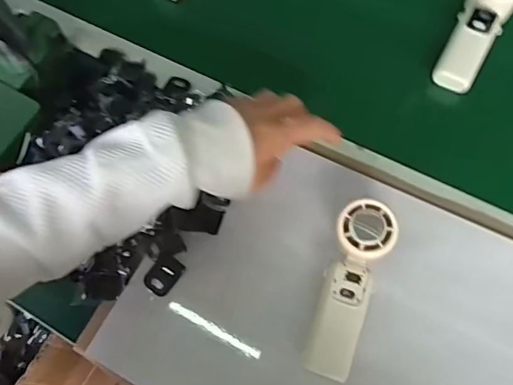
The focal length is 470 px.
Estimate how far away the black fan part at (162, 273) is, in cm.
48.8
